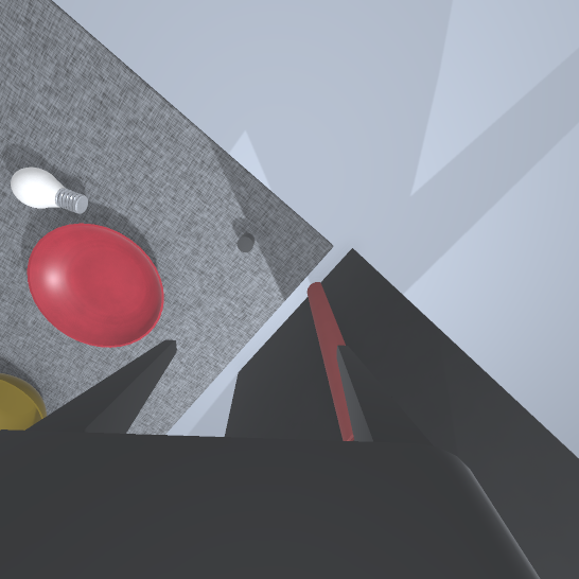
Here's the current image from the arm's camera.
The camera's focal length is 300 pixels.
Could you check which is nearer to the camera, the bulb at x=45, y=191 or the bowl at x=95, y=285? the bulb
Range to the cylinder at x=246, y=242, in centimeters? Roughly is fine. about 41 cm
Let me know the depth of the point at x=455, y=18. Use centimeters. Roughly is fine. about 103 cm
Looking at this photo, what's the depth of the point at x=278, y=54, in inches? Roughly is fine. about 41 in
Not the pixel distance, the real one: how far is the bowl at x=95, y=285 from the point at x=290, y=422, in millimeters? about 580 mm
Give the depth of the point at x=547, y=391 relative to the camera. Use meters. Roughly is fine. about 1.57 m
